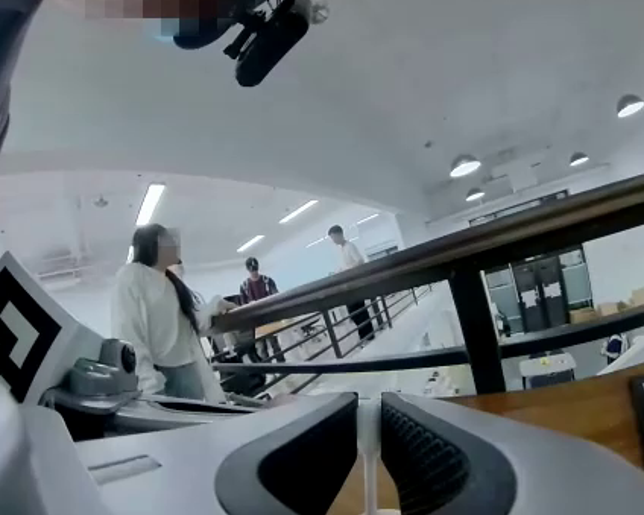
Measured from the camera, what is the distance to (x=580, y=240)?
0.687ft

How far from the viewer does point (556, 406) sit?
174 millimetres

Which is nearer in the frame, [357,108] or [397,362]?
[397,362]

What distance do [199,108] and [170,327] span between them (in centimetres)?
182.8

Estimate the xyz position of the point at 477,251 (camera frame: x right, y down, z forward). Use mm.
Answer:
(241, -13, 307)

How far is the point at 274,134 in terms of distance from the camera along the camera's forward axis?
2.368 metres

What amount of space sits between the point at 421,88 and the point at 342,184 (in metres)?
1.914

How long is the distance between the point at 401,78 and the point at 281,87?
5.325ft

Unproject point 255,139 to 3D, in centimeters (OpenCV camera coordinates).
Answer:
(-68.3, -116.9, 220.3)

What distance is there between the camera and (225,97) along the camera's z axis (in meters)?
1.956

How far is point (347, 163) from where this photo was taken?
3.323 metres

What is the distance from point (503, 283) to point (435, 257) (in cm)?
745.1

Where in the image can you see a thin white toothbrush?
(366, 492)

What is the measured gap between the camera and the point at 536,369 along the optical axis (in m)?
2.884

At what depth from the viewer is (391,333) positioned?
2.908 metres

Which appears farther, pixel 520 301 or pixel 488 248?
pixel 520 301

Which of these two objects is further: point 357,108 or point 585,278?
point 585,278

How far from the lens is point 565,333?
0.769 ft
